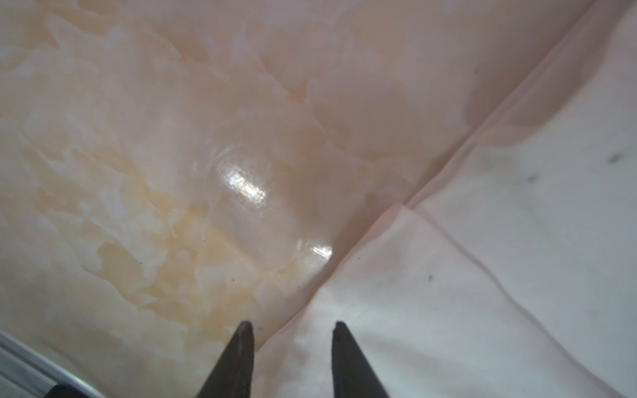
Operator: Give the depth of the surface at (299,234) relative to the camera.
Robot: 0.108 m
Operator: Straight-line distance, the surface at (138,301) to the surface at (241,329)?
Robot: 0.078 m
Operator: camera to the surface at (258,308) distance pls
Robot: 0.124 m
